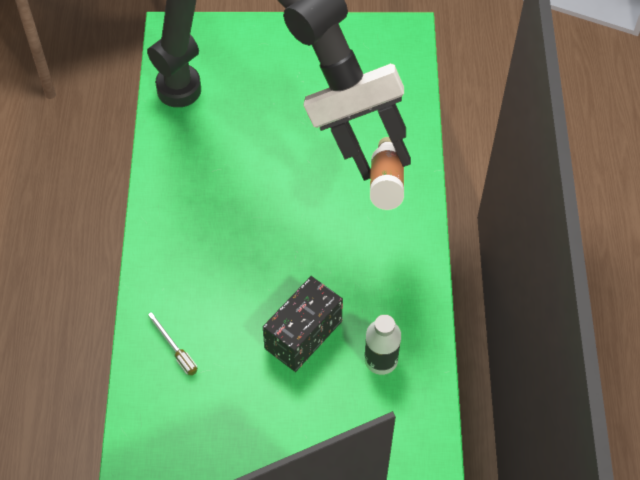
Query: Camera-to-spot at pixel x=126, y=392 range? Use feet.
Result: The camera is 6.1 ft from the spot at pixel x=126, y=392.
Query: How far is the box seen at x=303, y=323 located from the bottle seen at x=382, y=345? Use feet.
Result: Roughly 0.4 ft.
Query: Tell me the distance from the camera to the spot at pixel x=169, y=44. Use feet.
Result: Roughly 6.6 ft from the viewpoint.
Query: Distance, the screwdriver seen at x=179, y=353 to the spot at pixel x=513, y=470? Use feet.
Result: Roughly 2.7 ft.
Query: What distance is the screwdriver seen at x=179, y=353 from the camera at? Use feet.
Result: The screwdriver seen at x=179, y=353 sits about 6.1 ft away.
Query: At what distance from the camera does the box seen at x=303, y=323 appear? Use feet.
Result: It's 6.0 ft away.
